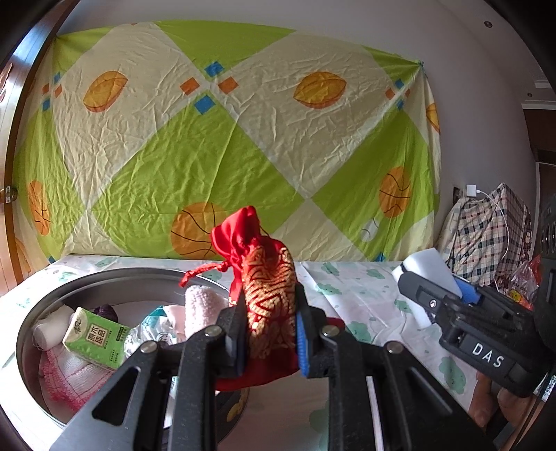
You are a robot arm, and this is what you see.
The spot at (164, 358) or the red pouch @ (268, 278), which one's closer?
I'd say the spot at (164, 358).
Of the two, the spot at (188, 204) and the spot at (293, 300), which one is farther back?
the spot at (188, 204)
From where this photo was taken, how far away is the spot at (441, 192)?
23.8 in or so.
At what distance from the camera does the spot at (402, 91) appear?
It's about 18.2 in away.
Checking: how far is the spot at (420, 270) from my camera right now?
That's 5.1 in.
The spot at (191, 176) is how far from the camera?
I'd say 16.8 in.
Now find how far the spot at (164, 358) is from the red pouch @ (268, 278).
2.5 in or so.
